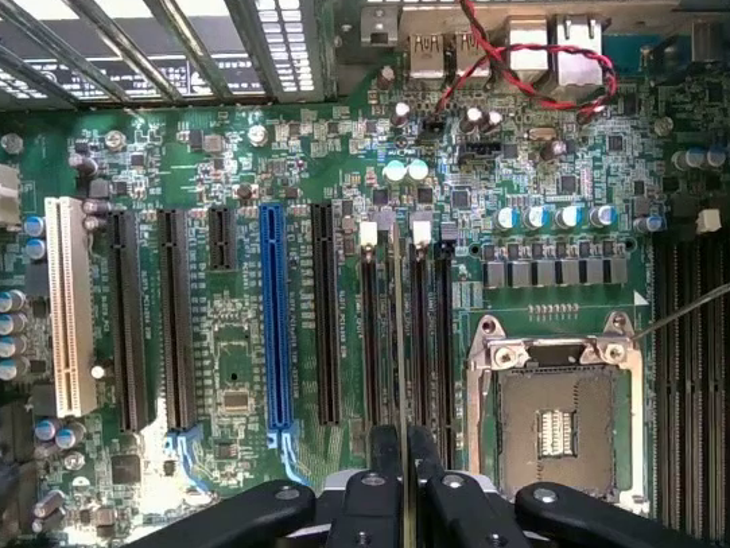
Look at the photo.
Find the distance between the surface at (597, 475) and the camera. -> 0.225 m
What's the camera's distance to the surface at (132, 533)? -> 0.219 m
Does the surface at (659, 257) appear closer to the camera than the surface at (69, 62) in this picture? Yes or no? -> No
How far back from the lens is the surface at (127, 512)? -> 0.218 m
